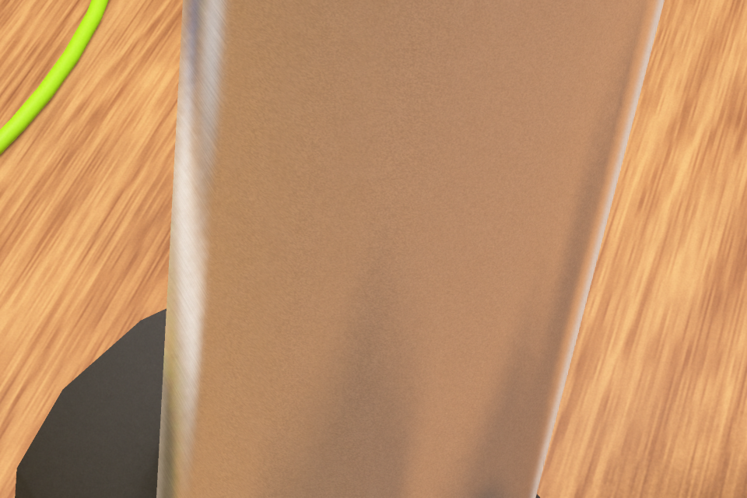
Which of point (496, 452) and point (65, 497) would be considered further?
point (65, 497)

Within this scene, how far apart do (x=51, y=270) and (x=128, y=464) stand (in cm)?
23.9

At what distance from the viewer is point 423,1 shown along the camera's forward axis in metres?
0.242

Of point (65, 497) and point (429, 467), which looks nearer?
point (429, 467)

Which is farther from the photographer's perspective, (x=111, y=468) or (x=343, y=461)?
(x=111, y=468)

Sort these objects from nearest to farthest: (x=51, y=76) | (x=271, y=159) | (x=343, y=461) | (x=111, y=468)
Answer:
(x=271, y=159) < (x=343, y=461) < (x=111, y=468) < (x=51, y=76)

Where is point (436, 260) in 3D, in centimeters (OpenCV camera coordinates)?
(1.0, 0.2, 27.3)

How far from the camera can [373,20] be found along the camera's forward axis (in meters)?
0.246

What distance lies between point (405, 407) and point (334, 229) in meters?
0.039

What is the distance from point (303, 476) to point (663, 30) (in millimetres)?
411

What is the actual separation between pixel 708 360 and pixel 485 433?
0.269 meters

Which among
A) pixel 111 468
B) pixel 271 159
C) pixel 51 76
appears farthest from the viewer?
pixel 51 76

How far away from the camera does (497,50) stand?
24.9 centimetres

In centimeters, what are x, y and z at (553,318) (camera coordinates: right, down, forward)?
(3.0, 1.2, 29.7)

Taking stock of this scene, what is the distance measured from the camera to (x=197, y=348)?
30.6 cm

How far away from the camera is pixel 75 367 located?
56.0 centimetres

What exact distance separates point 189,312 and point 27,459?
95mm

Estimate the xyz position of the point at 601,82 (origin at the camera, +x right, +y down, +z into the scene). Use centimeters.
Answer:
(3.4, -2.5, 26.4)

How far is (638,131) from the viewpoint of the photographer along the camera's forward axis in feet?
2.090

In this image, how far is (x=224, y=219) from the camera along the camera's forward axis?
0.283 metres

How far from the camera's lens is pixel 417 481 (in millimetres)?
306

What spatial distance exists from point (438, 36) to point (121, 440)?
0.497 feet

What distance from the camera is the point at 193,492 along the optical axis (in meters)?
0.326
